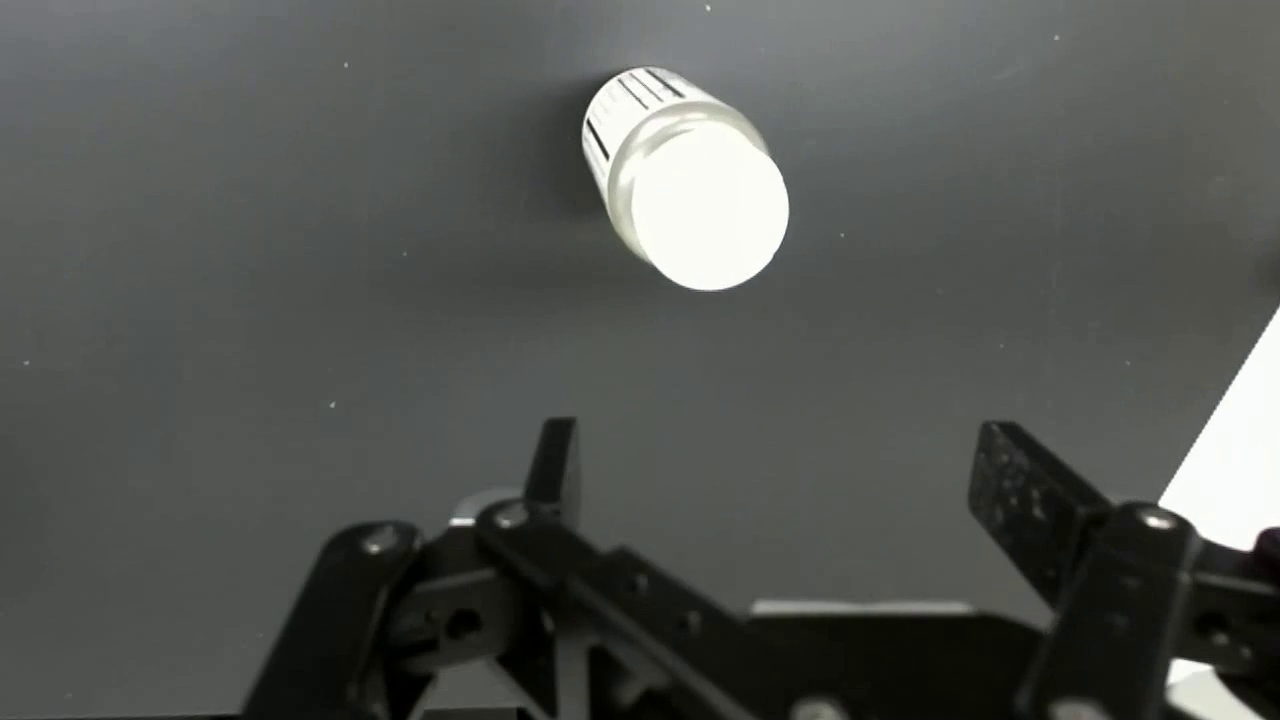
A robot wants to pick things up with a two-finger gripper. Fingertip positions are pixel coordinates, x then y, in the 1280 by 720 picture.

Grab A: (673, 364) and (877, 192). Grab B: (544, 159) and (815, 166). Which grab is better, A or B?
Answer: B

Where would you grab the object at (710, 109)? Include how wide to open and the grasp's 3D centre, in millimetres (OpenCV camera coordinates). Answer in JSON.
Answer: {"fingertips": [[572, 177], [787, 183]], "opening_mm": 65, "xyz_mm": [11, -54, 215]}

